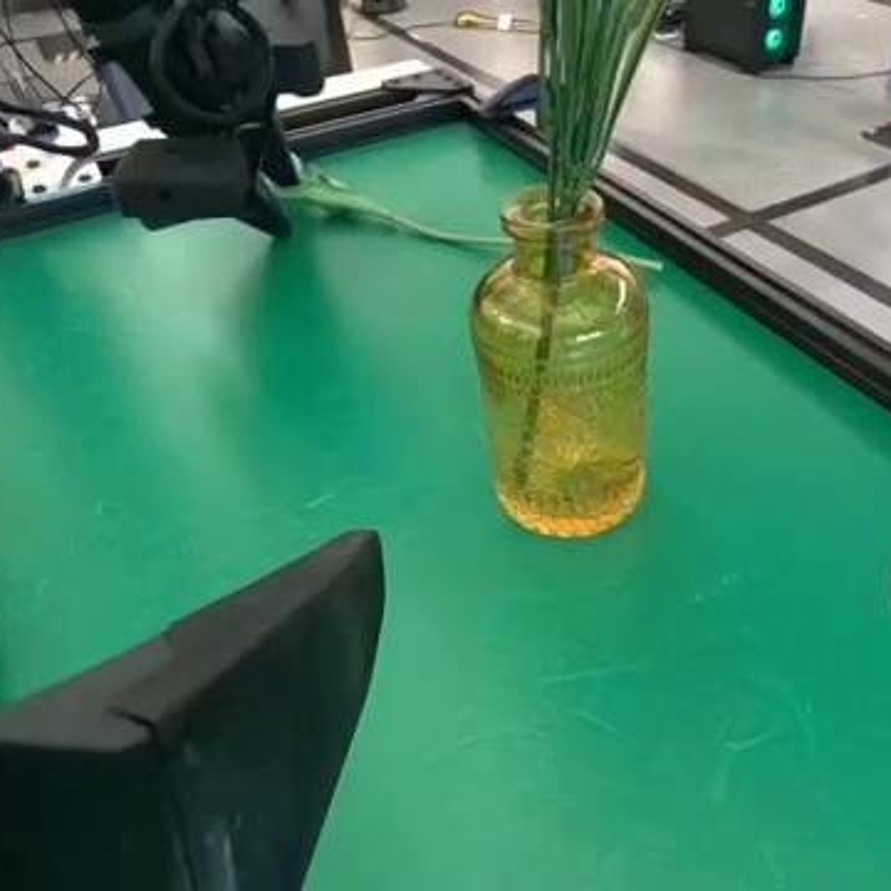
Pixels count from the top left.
Question: Tell me the sideways offset of the amber vase at (x=558, y=372) relative to the end effector.
Answer: 10 mm left.

Question: Would the gripper still be short of the amber vase at (x=558, y=372) after advancing 100 mm in the direction it points?
Answer: Yes.

